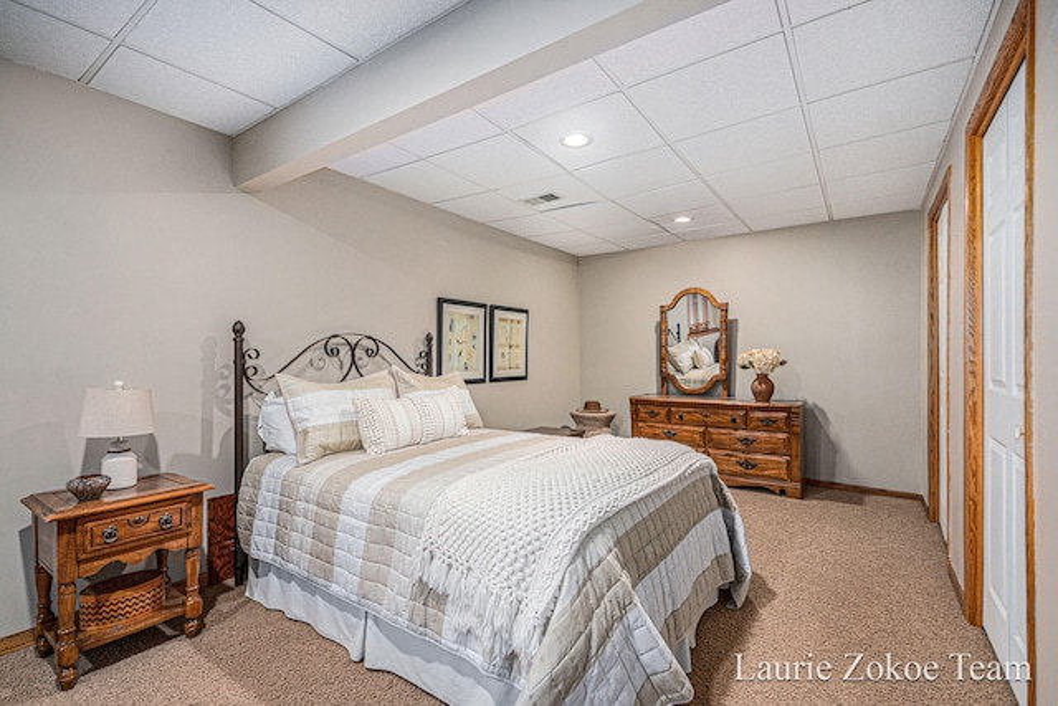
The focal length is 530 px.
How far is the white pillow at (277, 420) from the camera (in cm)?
286.7
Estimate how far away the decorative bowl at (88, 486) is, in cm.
214.8
